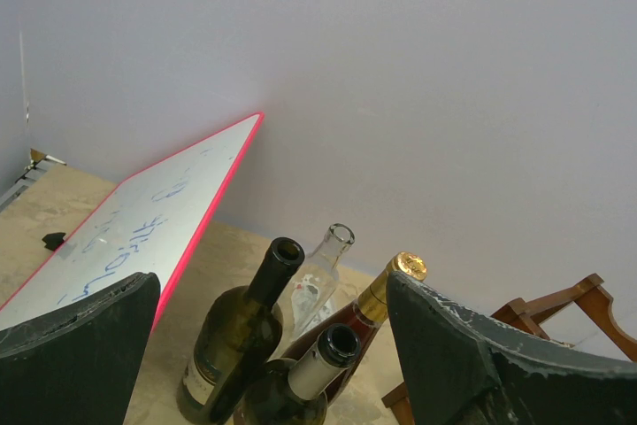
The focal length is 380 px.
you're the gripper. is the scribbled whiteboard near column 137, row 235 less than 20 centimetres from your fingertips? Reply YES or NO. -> NO.
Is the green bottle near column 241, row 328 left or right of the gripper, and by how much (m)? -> 0.036 metres to the left.
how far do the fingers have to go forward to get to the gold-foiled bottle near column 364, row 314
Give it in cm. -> 7.4 centimetres.
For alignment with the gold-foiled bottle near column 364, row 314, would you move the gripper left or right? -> Right.
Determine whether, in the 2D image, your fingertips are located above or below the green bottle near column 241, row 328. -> Above.
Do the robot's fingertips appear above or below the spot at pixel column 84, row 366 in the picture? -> Above.
